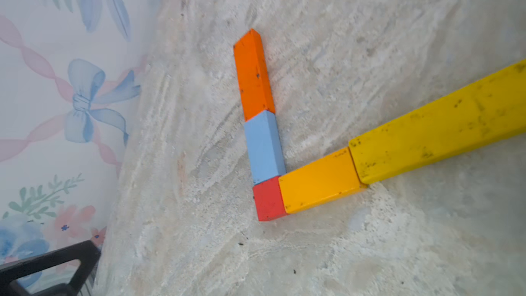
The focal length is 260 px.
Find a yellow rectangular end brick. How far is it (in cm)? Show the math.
Location: (325, 180)
Opposite edges: (282, 198), (354, 168)
Span in pixels = sqrt((354 - 282)^2 + (198 - 168)^2) = 78 px
Real span: about 5.9 cm
Distance from the camera = focal length * real span / span in pixels = 260 * 5.9 / 78 = 19.7 cm
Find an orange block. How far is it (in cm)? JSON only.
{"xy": [256, 98], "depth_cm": 24.6}
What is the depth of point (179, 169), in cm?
35.0
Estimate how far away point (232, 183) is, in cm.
27.5
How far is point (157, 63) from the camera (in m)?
0.437
